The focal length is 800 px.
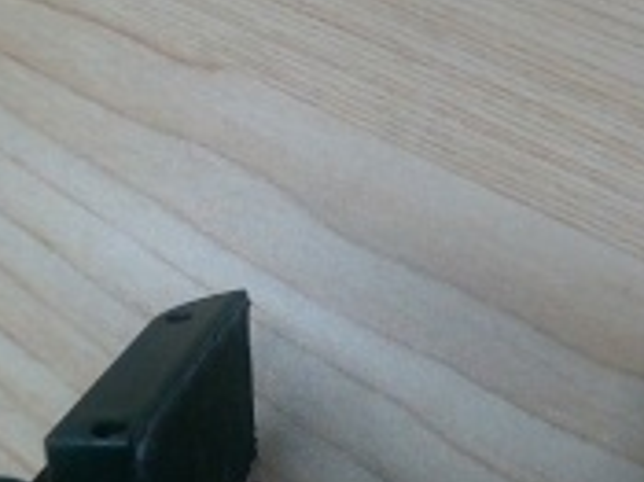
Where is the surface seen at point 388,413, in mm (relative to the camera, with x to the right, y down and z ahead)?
(9, 24, 107)

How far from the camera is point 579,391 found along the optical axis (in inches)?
4.17

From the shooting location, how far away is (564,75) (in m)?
0.139

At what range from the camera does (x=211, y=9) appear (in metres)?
0.157

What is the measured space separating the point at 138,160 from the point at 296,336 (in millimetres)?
43

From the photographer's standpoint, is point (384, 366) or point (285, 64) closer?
point (384, 366)

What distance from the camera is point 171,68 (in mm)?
149

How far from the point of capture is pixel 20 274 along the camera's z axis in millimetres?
127

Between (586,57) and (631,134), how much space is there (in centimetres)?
1.9

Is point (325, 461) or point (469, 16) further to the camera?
point (469, 16)

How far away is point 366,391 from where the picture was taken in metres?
0.110

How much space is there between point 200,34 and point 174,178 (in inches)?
1.30

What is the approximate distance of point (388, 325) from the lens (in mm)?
115

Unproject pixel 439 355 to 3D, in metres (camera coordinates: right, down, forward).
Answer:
(0.017, 0.016, 0.111)

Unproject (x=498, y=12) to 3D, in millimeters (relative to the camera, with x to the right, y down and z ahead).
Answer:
(33, -42, 150)

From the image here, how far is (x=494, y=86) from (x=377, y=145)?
2.4 cm

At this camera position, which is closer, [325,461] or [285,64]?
[325,461]

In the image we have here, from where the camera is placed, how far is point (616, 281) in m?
0.115

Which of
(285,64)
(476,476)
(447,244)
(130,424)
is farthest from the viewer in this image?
(285,64)

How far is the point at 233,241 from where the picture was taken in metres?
0.126

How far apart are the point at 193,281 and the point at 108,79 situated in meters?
0.046

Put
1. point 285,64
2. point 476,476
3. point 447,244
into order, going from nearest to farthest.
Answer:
1. point 476,476
2. point 447,244
3. point 285,64
